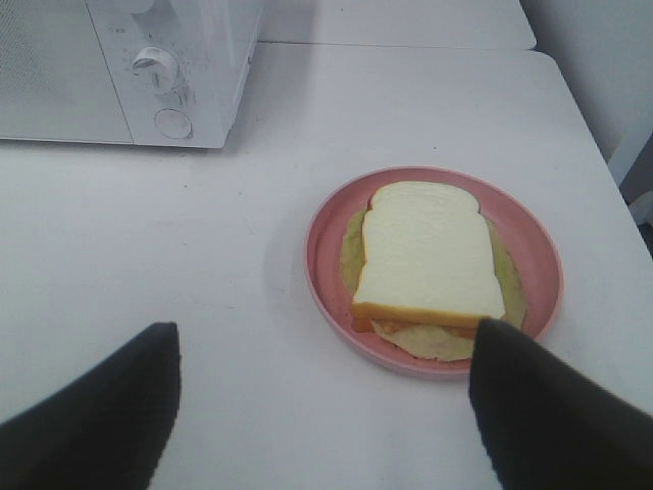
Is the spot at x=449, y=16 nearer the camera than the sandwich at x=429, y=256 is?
nope
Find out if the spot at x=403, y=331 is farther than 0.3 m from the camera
yep
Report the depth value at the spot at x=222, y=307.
41.8 cm
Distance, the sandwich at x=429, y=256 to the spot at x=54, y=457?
34.5 cm
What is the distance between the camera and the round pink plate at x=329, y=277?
42.9 cm
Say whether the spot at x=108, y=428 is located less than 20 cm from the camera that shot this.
yep
